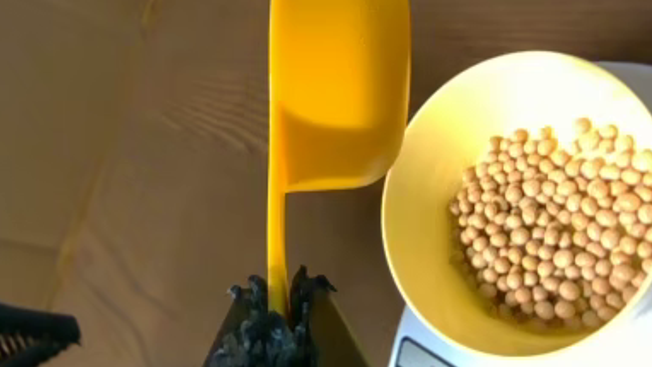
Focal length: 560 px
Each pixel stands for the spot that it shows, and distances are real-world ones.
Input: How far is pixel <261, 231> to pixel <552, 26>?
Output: 11.0 in
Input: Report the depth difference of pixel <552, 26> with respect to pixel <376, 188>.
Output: -2.9 in
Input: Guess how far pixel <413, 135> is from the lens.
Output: 10.4 in
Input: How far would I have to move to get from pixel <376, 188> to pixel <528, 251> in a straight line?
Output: 6.2 in
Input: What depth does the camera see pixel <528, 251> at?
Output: 9.7 in
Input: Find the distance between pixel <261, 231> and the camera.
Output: 19.1 in
